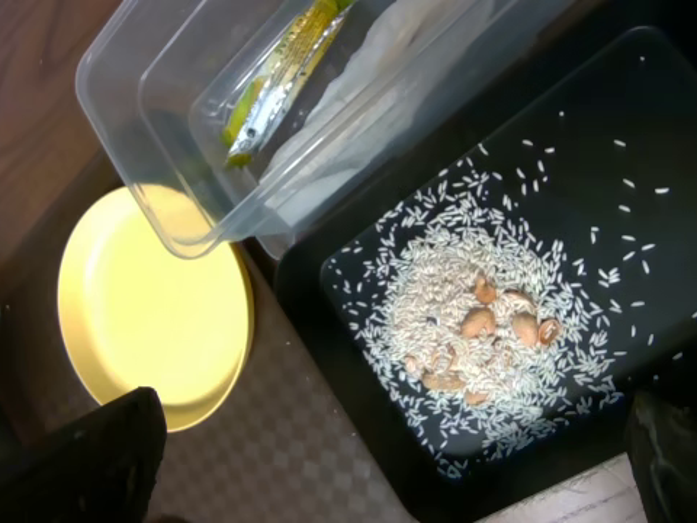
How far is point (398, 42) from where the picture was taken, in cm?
26.1cm.
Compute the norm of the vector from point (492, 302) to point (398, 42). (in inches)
6.2in.
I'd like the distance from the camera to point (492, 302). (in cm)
27.4cm.
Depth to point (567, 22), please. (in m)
0.239m.
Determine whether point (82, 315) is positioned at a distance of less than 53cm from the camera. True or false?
True.
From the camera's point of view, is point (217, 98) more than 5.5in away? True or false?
True.
